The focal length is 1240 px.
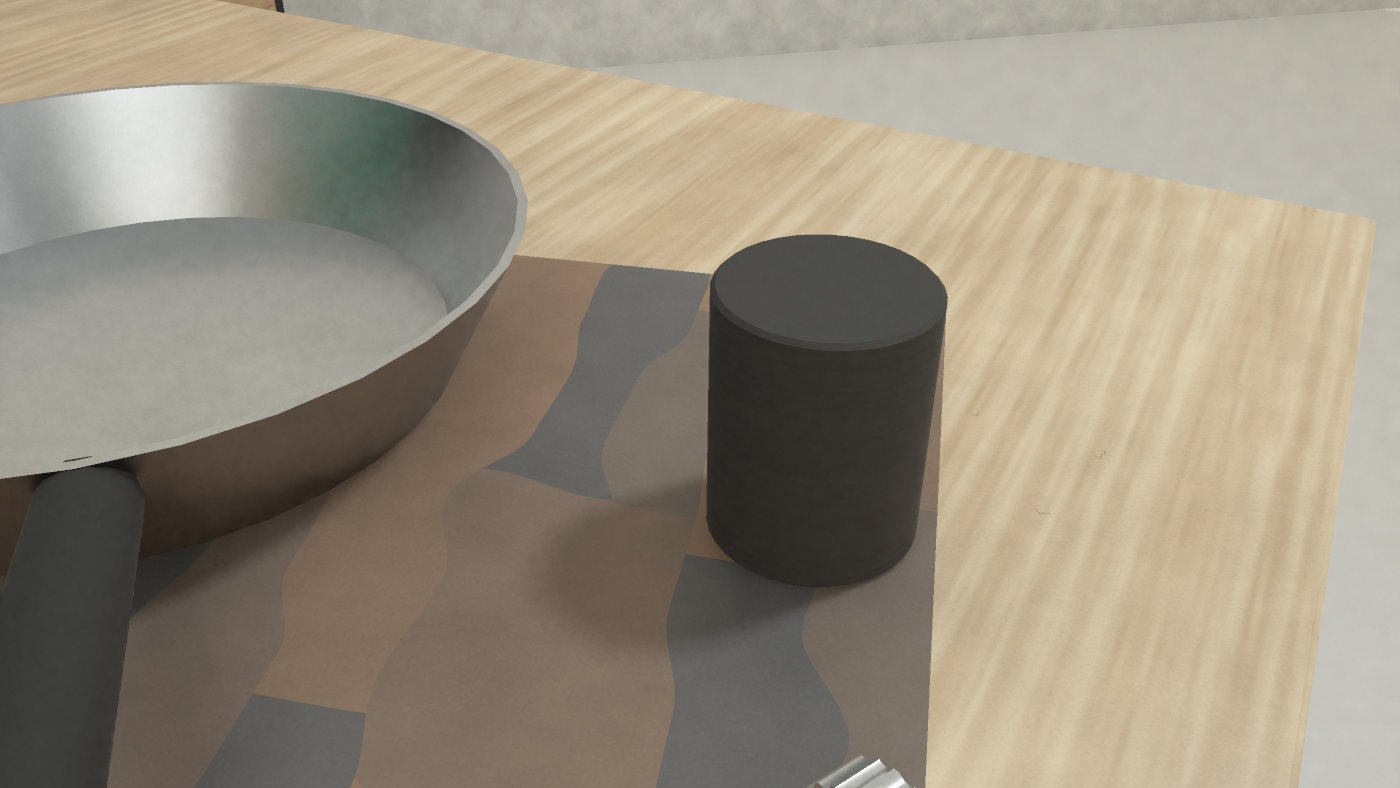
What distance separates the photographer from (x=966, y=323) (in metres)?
0.399

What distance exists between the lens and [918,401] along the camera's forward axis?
274mm

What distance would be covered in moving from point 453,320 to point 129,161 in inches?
8.17

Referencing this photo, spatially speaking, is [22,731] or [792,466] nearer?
[22,731]

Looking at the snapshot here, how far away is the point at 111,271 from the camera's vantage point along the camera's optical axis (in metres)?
0.414

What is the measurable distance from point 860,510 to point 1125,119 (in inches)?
121.91

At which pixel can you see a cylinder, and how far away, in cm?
(820, 405), 26.4 cm

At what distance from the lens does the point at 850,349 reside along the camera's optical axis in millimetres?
256

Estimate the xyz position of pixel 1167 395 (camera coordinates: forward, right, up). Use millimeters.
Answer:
(365, 138, 0)

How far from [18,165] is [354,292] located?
0.134 m

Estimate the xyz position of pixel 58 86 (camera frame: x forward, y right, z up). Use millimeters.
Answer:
(573, -297, 142)

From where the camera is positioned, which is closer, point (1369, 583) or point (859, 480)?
point (859, 480)

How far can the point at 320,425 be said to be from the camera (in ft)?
0.952

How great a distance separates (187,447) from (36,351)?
141 mm

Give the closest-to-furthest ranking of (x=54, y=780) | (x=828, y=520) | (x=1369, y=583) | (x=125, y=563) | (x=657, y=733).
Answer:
(x=54, y=780) < (x=125, y=563) < (x=657, y=733) < (x=828, y=520) < (x=1369, y=583)

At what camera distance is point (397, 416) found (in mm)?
322

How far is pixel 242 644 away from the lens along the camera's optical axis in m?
0.276

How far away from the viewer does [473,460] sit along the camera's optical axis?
33.4 centimetres
